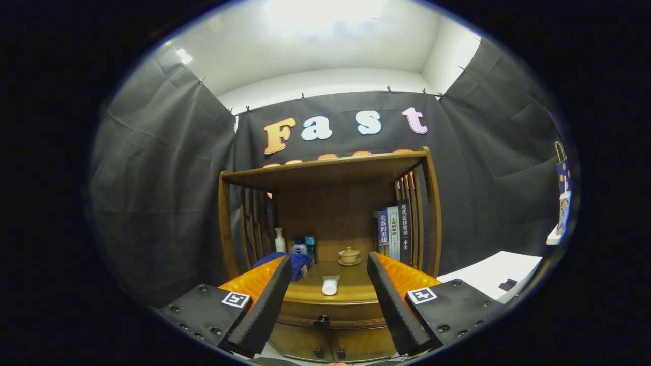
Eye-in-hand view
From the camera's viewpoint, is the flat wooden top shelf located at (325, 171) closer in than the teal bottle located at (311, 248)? Yes
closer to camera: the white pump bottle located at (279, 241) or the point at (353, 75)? The white pump bottle located at (279, 241)
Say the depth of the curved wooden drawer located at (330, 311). Approx. 0.352m
